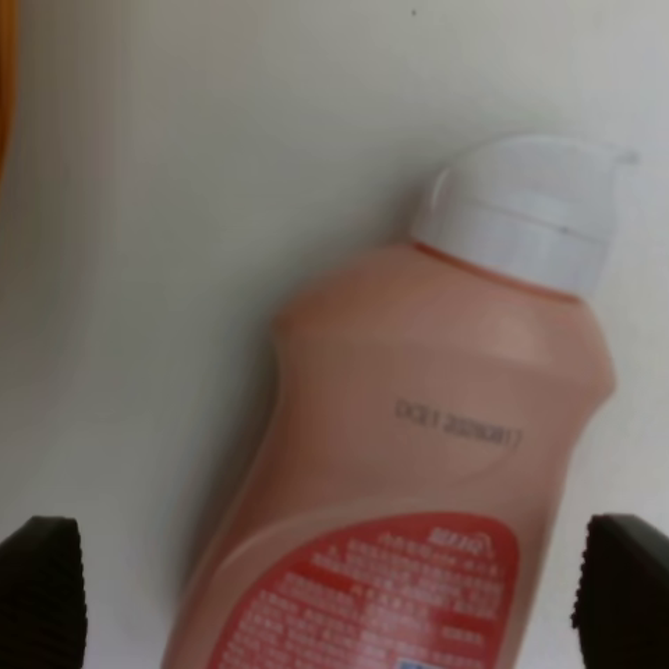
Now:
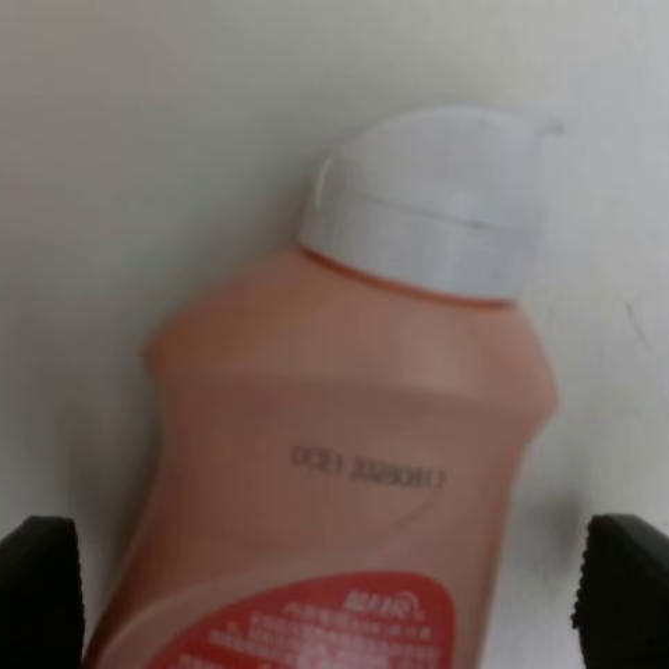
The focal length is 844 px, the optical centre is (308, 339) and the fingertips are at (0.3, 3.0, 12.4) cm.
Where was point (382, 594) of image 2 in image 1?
[460, 532]
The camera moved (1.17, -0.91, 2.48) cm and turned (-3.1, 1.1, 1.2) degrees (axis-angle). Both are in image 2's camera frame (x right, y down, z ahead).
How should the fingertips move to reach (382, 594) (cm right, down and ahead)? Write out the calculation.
Same point in image 1: (460, 532)
Lens distortion: small
With the camera's turn undone = (460, 532) rotated by (3.1, -1.1, -1.2) degrees = (445, 481)
Disparity in y = 481 - 594 = -113 px
Pixels from centre = 481 - 339 = 142 px
Depth = (focal length * move down - pixels from centre * move ahead) / disparity = (844 * (-0.91) - 142 * 2.48) / (-113) = (-768.04 - 352.16) / (-113) = -1120.2 / (-113) = 9.9 cm
Right of the camera = (x - centre x) * depth / focal length = (382 - 308) * 9.9 / 844 = 0.9 cm
Down from the camera = (y - centre y) * depth / focal length = (594 - 339) * 9.9 / 844 = 3.0 cm
Offset = (right, down, depth) - fingertips = (0.9, 3.0, 9.9) - (0.3, 3.0, 12.4) = (0.6, 0.0, -2.5) cm
Would closing now pinch that exact spot? maybe
